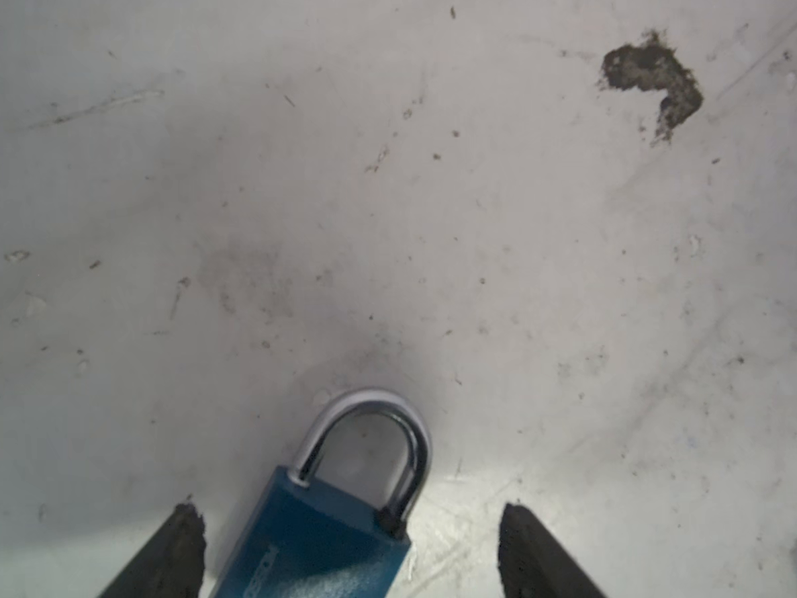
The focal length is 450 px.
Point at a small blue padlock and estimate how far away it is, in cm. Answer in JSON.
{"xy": [321, 549], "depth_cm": 10.4}
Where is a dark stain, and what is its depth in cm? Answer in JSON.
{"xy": [644, 68], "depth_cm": 12.4}
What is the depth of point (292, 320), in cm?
11.3
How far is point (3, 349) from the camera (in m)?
0.103
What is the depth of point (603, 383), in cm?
12.8
